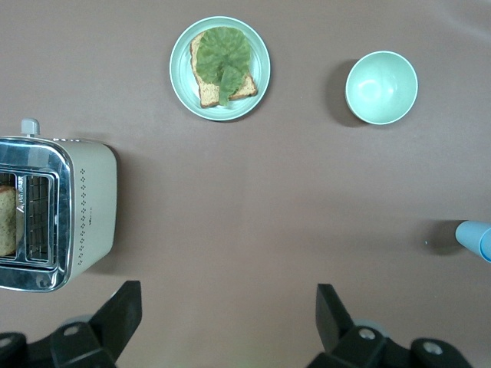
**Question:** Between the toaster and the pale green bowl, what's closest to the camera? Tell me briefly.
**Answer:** The nearer one is the toaster.

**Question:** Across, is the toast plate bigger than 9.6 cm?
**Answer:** yes

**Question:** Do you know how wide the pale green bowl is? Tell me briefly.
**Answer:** About 13.4 cm.

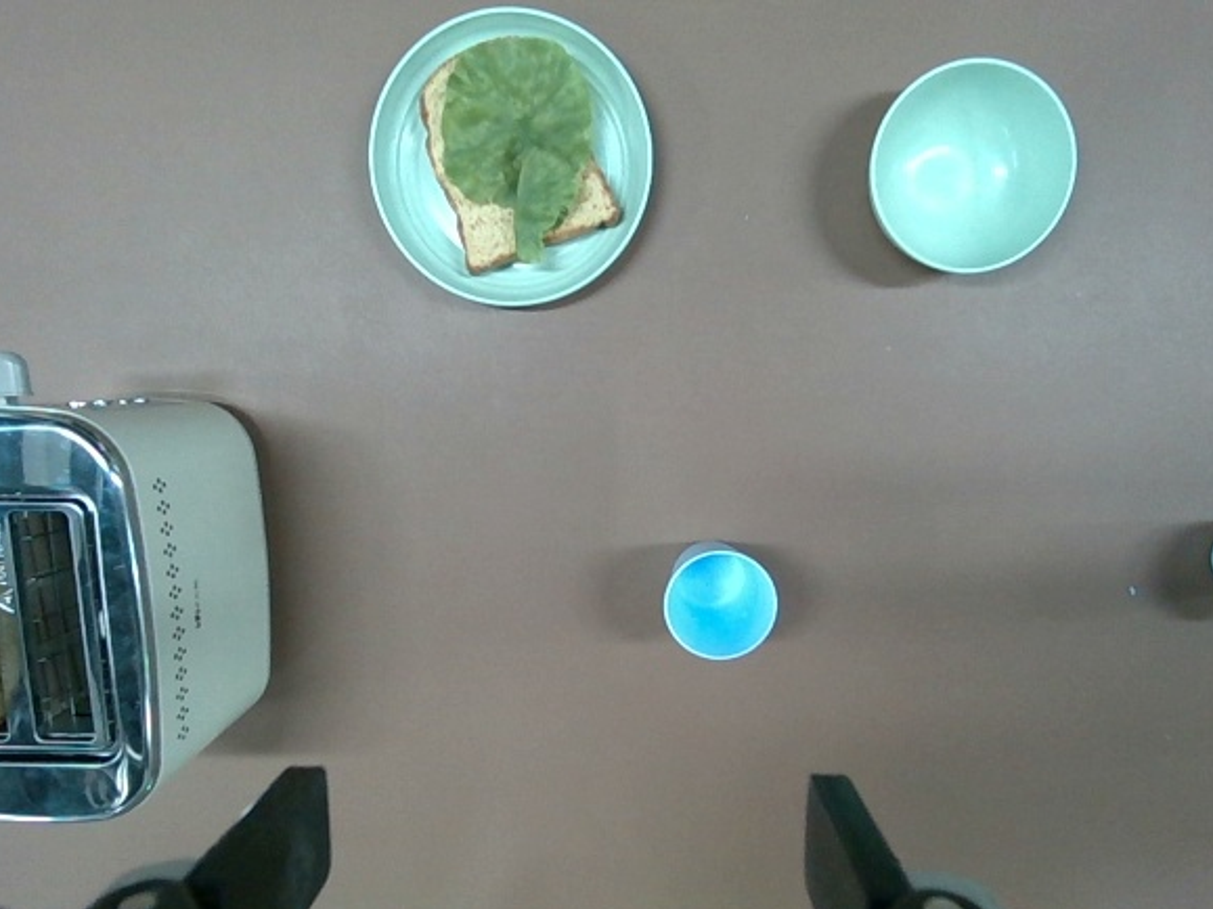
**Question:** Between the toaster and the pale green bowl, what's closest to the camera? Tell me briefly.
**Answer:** The nearer one is the toaster.

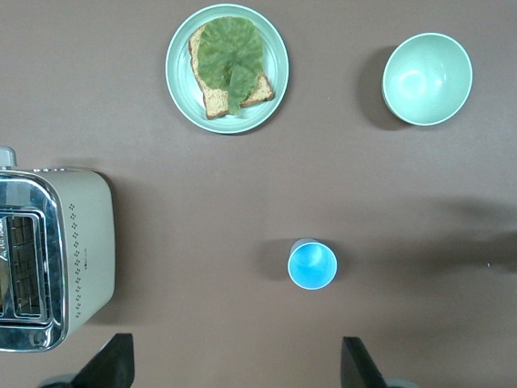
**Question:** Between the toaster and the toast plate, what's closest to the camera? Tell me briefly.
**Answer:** The nearer one is the toaster.

